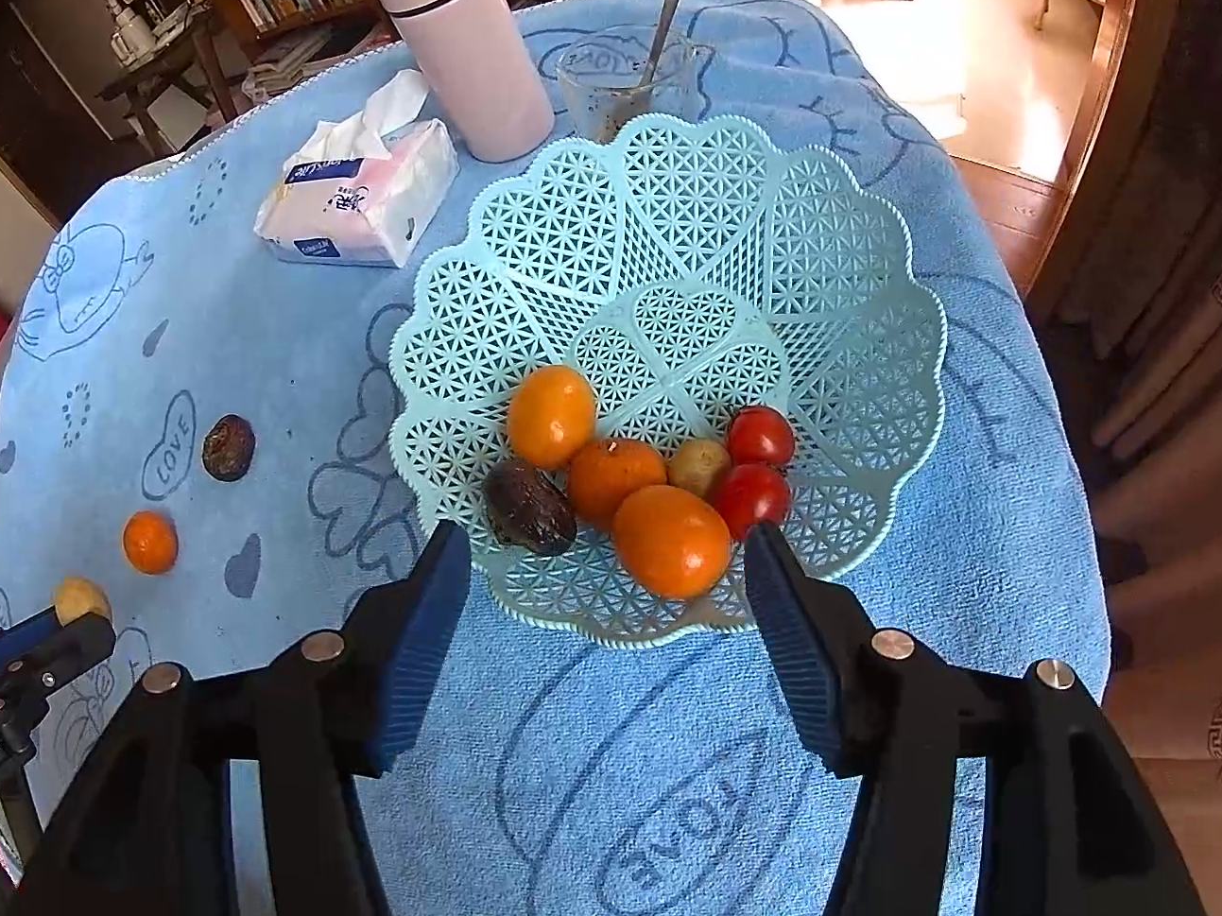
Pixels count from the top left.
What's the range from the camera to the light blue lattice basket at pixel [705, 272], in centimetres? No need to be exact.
Somewhere near 27 centimetres.

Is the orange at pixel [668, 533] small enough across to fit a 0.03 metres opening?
No.

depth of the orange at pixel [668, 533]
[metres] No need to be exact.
0.18 metres, roughly.

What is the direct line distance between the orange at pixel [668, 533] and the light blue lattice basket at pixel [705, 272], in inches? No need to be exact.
Straight line: 5 inches.

